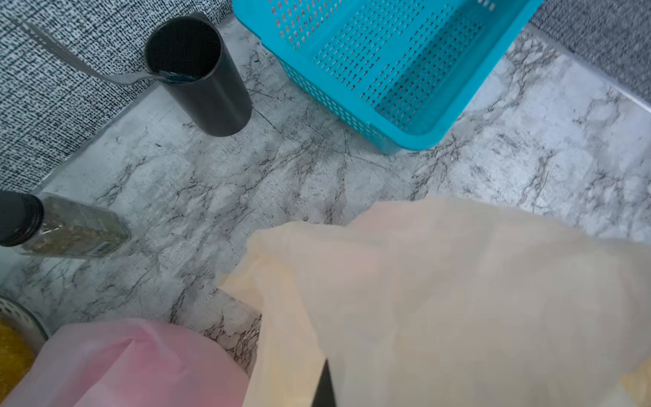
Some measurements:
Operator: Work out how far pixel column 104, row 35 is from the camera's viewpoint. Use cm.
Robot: 32.1 cm.
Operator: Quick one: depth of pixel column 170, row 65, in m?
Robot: 0.290 m.
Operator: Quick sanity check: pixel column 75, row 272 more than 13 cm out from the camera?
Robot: Yes.
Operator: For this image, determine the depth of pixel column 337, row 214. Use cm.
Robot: 31.5 cm.
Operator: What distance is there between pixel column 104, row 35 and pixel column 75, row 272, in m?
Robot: 0.265 m.
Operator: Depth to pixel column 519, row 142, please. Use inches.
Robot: 13.2 in.
